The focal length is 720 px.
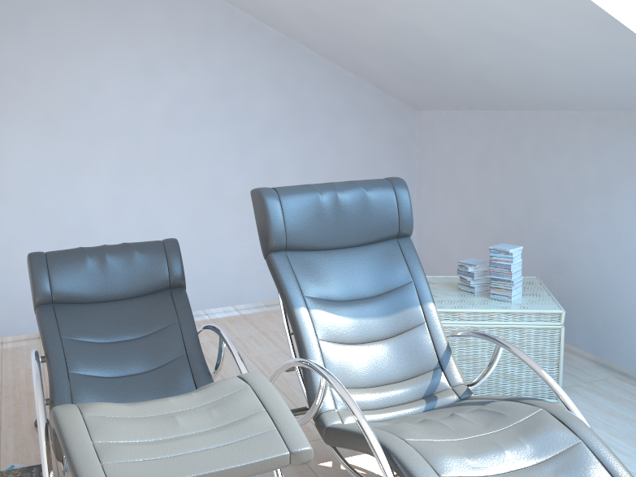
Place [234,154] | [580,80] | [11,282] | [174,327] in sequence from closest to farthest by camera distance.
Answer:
[174,327] < [580,80] < [11,282] < [234,154]

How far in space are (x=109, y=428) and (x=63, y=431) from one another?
13 centimetres

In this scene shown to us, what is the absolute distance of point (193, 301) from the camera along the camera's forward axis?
18.2 feet

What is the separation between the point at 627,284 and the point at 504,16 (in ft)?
5.62

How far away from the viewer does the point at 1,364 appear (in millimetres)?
4616

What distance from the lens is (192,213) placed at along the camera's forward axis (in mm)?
5434

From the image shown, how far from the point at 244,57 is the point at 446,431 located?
369 centimetres

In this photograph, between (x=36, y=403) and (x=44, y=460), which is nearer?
(x=44, y=460)

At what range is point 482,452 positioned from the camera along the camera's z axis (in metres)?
2.31

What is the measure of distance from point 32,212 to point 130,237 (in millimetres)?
705

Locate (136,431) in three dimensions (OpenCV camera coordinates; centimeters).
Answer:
(-53, 57, 209)

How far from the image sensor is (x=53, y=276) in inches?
132

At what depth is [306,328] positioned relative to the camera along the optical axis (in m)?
2.98

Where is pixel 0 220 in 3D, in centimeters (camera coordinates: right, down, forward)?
(-220, -12, 490)

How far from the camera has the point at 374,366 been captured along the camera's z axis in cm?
304

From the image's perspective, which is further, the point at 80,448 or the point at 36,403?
the point at 36,403

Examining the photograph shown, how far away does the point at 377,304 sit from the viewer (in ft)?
10.5

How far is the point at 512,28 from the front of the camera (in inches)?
141

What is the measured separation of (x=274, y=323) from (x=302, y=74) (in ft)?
6.35

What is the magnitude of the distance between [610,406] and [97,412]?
9.08ft

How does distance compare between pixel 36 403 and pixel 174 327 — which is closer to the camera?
pixel 36 403

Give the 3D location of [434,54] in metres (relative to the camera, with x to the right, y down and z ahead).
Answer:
(0.71, -1.13, 4.46)

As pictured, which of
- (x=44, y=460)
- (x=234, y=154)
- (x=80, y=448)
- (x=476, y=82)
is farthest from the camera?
(x=234, y=154)
